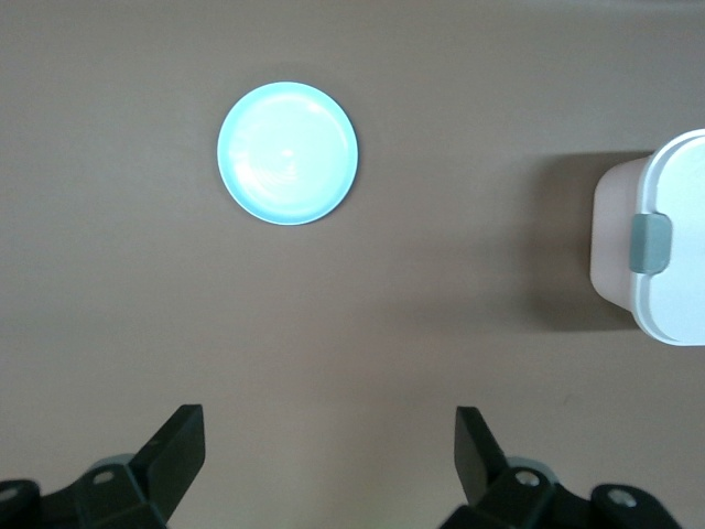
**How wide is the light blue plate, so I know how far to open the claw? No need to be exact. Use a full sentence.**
The light blue plate is approximately 19 centimetres in width.

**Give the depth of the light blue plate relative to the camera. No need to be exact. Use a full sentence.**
Looking through the camera, the light blue plate is about 58 centimetres away.

